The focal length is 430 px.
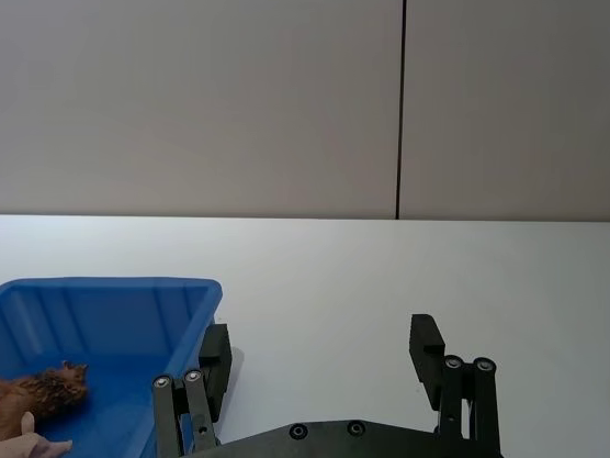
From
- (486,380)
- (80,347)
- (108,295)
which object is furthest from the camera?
(80,347)

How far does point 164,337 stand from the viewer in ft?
1.143

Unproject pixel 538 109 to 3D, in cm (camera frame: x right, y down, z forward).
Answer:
(26.0, -13.3, 47.3)

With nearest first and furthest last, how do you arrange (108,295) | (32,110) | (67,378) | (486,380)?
1. (486,380)
2. (67,378)
3. (108,295)
4. (32,110)

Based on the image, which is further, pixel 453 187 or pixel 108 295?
pixel 453 187

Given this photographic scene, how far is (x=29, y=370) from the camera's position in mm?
348

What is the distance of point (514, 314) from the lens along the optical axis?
38.5cm

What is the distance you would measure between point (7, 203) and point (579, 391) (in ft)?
2.449

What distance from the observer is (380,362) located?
0.344 m

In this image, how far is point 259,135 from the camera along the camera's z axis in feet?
1.782

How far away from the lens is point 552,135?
483mm

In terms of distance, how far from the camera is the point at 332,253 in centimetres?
49.6

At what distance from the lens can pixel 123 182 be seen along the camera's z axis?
23.71 inches

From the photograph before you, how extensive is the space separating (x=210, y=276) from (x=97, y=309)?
0.464 feet

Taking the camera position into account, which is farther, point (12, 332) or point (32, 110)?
point (32, 110)

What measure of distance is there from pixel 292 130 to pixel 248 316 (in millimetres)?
245

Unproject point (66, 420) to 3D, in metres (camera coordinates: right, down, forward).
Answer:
(-0.169, 0.136, 0.308)

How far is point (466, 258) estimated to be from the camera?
1.540 ft

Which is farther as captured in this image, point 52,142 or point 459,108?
point 52,142

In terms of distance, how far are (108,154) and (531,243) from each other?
0.547 metres

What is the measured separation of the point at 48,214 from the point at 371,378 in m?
0.553

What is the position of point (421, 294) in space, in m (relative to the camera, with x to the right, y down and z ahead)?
(0.113, 0.064, 0.419)

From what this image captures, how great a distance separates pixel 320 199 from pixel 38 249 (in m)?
0.361
